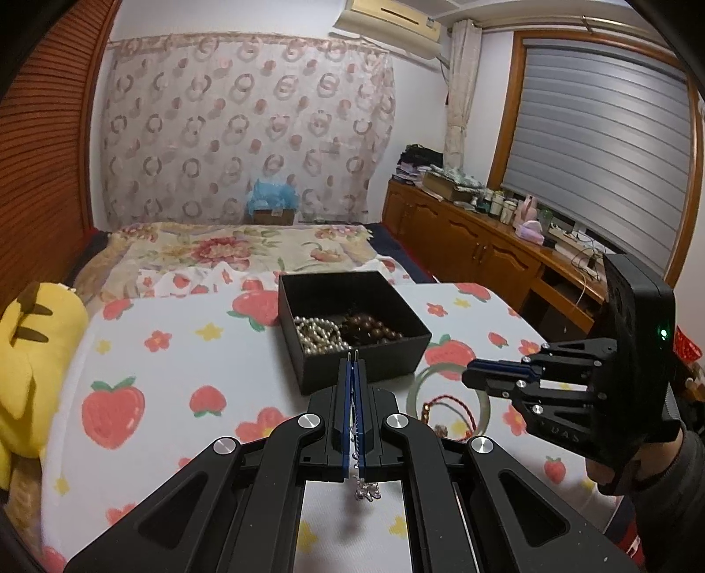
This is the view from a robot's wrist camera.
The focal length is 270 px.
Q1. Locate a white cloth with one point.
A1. (154, 375)

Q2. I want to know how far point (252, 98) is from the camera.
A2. Approximately 1436 millimeters.

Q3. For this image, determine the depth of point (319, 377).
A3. Approximately 228 millimeters.

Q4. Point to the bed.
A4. (229, 251)

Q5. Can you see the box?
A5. Yes.

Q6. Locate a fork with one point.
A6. Fork not visible.

